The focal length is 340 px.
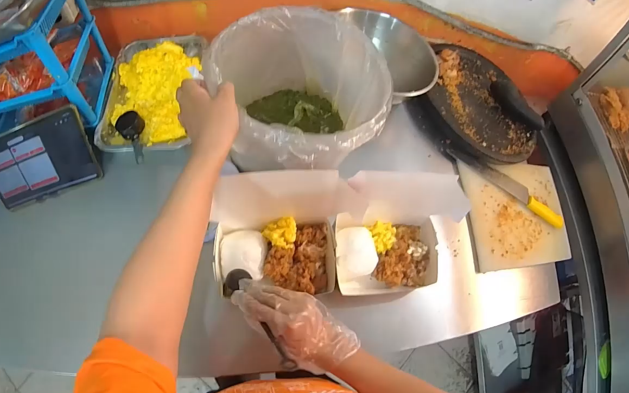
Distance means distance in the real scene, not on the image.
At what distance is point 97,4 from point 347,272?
731 mm

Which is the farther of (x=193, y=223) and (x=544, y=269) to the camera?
(x=544, y=269)

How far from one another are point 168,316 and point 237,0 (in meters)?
0.664

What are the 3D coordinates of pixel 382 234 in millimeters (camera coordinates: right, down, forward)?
(121, 65, 580)

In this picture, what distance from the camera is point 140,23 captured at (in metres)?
0.623

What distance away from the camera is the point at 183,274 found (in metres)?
0.309

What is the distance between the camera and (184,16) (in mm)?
644

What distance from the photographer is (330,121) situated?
63.3 cm

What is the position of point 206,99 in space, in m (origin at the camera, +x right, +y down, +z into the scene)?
(-0.123, -0.117, 0.368)

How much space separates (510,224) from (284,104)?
550 millimetres

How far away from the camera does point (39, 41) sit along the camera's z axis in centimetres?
32.7

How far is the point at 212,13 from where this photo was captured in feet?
2.159

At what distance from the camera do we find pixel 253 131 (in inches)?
15.51

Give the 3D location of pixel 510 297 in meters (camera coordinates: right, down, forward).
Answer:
(0.468, 0.214, 0.658)

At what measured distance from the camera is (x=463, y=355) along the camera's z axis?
1331 millimetres

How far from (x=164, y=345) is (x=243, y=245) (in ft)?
0.810

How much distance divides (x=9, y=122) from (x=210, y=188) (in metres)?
0.642

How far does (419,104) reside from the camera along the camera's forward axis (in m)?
0.744

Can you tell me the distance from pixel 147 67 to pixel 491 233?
0.781m
